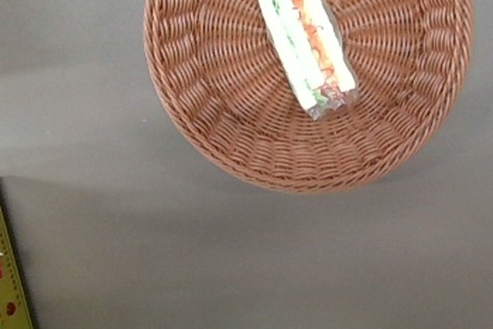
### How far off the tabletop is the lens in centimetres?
Roughly 55.5 cm.

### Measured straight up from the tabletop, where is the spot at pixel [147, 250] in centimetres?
Roughly 0.0 cm.

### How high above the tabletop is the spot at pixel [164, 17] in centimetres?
Roughly 4.6 cm.

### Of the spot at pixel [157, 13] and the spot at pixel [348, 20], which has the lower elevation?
The spot at pixel [348, 20].

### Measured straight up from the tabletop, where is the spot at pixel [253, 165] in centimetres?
Roughly 4.6 cm.

